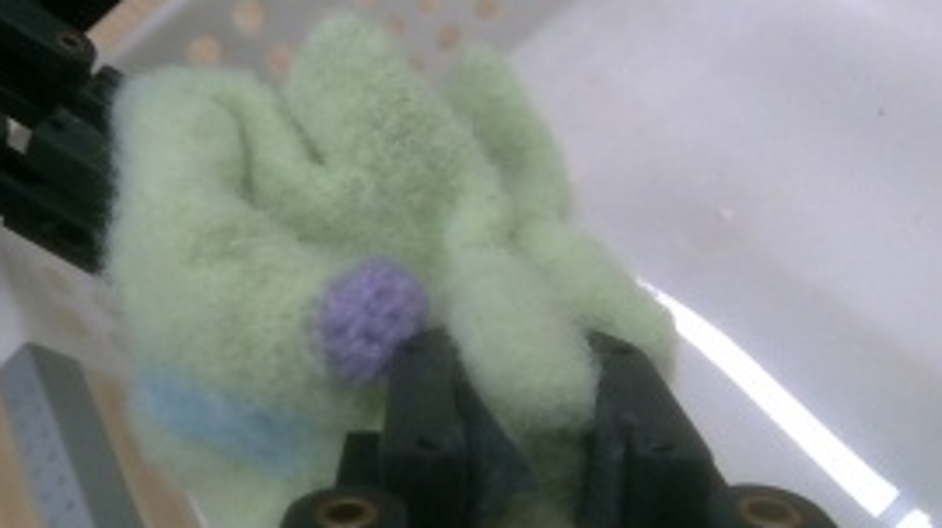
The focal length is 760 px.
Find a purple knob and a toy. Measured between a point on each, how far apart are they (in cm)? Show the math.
Purple knob: at (369, 316), depth ≈ 9.4 cm
Toy: at (295, 218), depth ≈ 10.8 cm
Gap across the image ≈ 1.9 cm
Depth gap = 10.8 - 9.4 = 1.4 cm
Total distance = √(gap across the image² + depth gap²) = √(1.9² + 1.4²) = 2.4 cm
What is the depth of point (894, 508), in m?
0.161
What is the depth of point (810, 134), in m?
0.203
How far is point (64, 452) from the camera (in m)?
0.140
